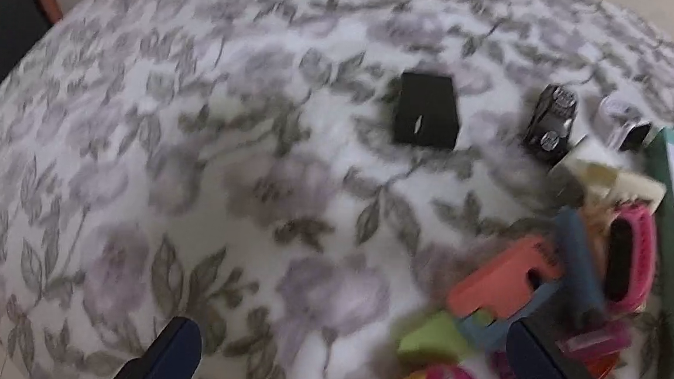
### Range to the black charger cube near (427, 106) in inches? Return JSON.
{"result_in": 8.6}

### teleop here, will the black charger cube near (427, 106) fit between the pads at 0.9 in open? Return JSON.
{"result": false}

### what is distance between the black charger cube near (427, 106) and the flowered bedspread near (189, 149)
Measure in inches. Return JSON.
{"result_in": 6.7}

